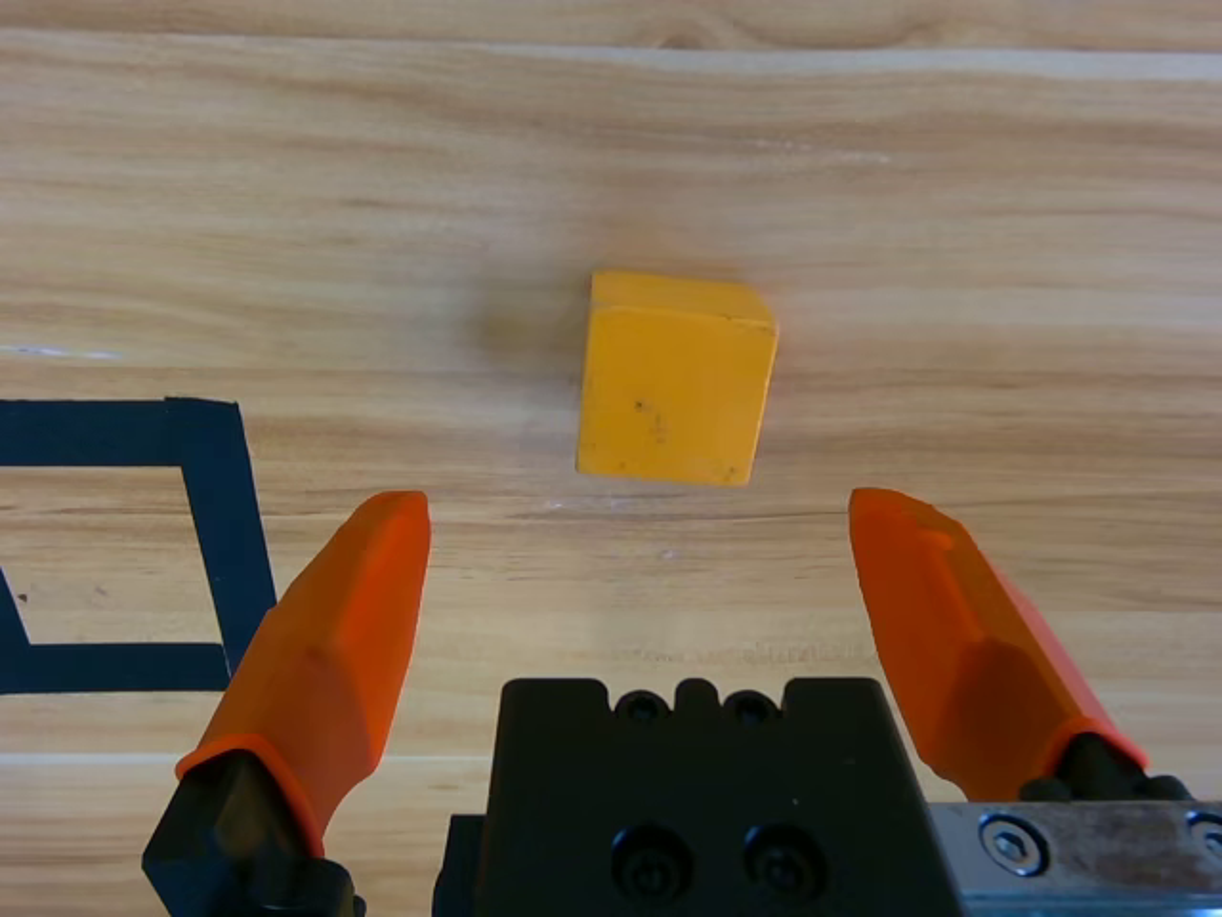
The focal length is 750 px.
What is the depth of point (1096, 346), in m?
0.202
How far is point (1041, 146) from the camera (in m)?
0.180
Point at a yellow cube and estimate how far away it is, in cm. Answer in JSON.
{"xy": [680, 352], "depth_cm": 16.0}
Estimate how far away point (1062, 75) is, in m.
0.173
